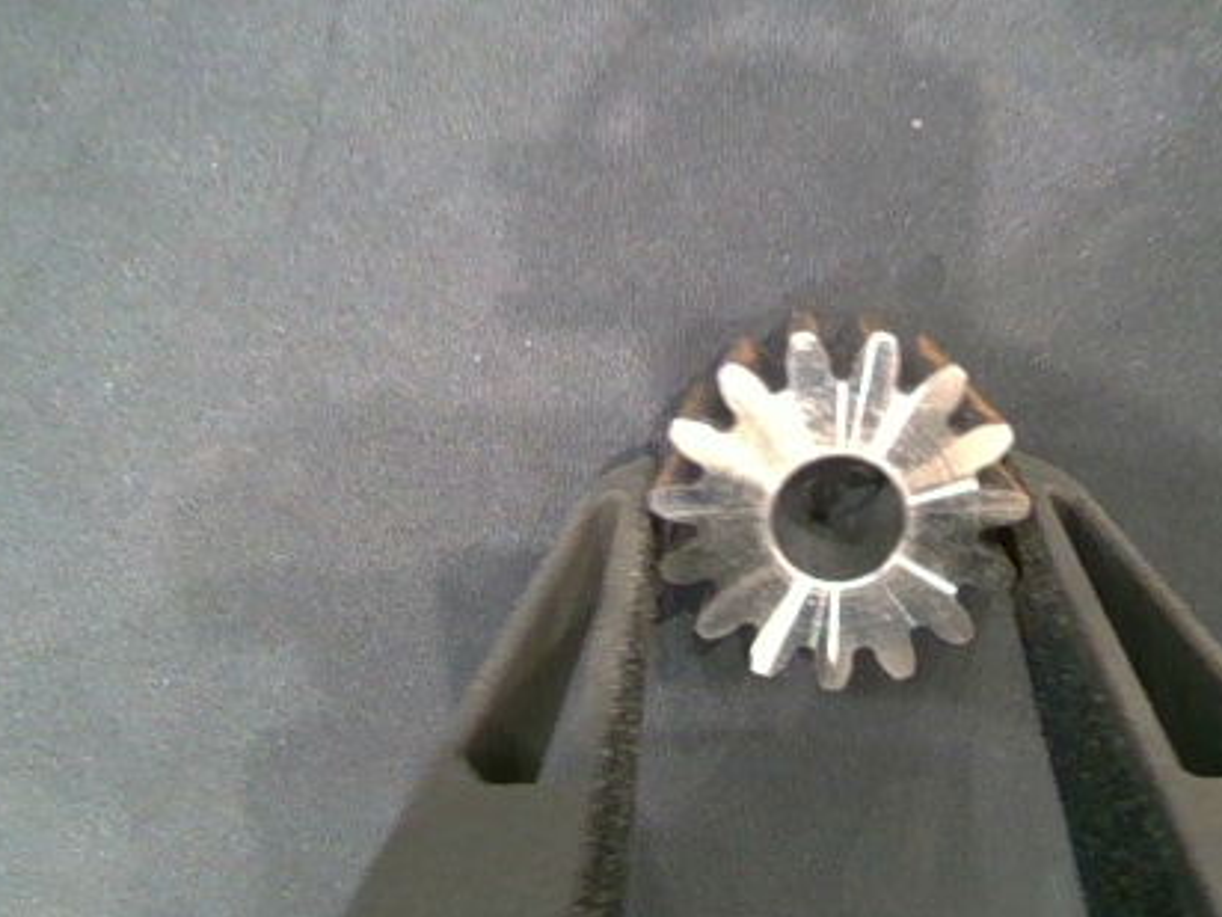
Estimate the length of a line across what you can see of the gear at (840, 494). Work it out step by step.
Real size ≈ 3.9 cm
Edges: (787, 664), (891, 336)
Size in the image = √((891 − 787)² + (664 − 336)²) = 344 px
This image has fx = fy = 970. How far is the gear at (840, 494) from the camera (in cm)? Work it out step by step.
Distance = focal length × real size / size in the image = 970 × 3.9 / 344 = 11.0 cm
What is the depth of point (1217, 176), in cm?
11.5
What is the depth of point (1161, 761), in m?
0.076
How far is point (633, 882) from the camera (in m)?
0.154
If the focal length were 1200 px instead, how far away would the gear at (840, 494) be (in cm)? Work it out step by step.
Distance = focal length × real size / size in the image = 1200 × 3.9 / 344 = 13.6 cm
